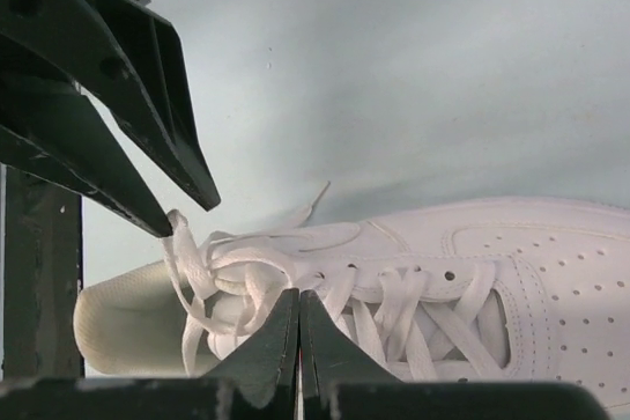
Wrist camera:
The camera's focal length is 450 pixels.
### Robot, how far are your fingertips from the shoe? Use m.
roughly 0.08 m

